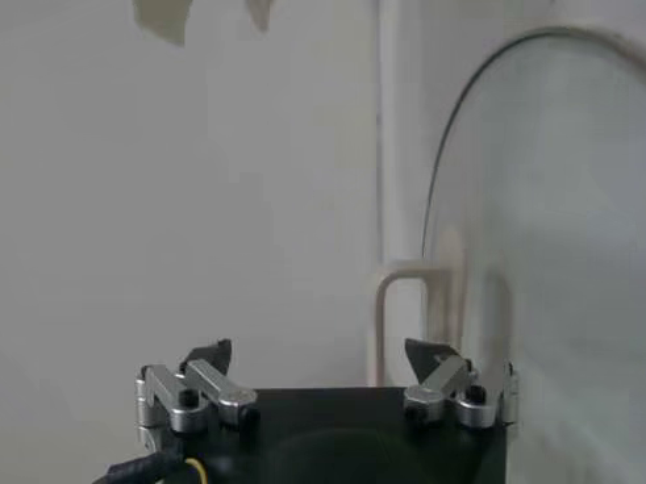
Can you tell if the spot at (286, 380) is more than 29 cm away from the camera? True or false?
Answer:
True
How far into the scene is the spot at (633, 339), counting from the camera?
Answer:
From the viewpoint of this photo, the spot at (633, 339) is 14.7 cm away.
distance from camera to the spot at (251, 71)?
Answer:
The estimated depth of the spot at (251, 71) from the camera is 57.7 cm.
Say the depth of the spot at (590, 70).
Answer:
The estimated depth of the spot at (590, 70) from the camera is 16.3 cm.
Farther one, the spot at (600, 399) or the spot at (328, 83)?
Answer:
Between the spot at (600, 399) and the spot at (328, 83), the one lying at greater depth is the spot at (328, 83).
